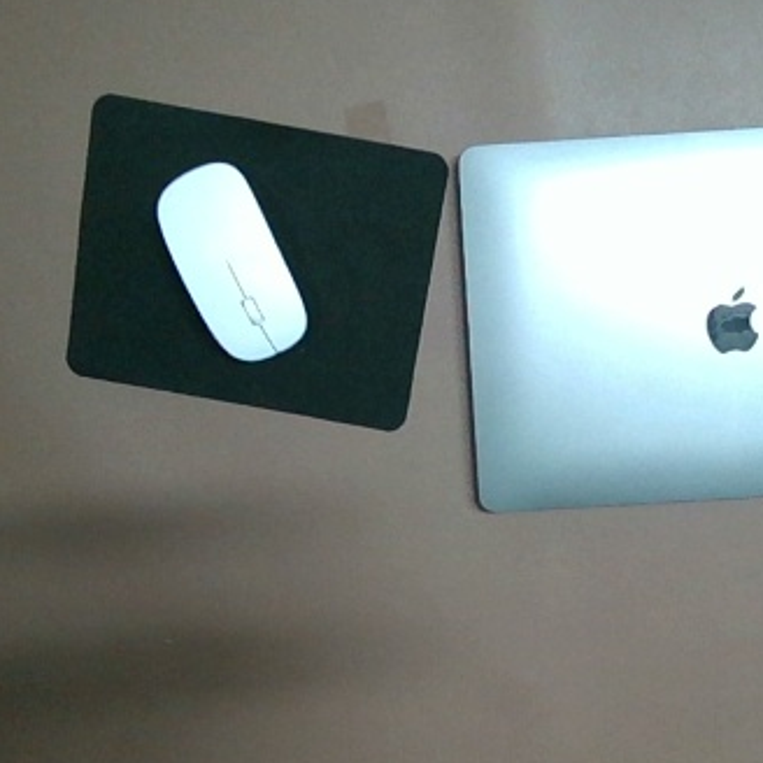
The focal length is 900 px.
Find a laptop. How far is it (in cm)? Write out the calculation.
Pixel: (712, 315)
Edge pixels: (725, 130), (748, 497)
Apparent span = sqrt((748 - 725)**2 + (497 - 130)**2) = 368 px
Actual span ~ 21.2 cm
Depth = focal length * actual span / apparent span = 900 * 21.2 / 368 = 51.8 cm
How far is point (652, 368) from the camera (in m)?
0.530
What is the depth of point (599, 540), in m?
0.555
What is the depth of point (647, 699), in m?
0.573
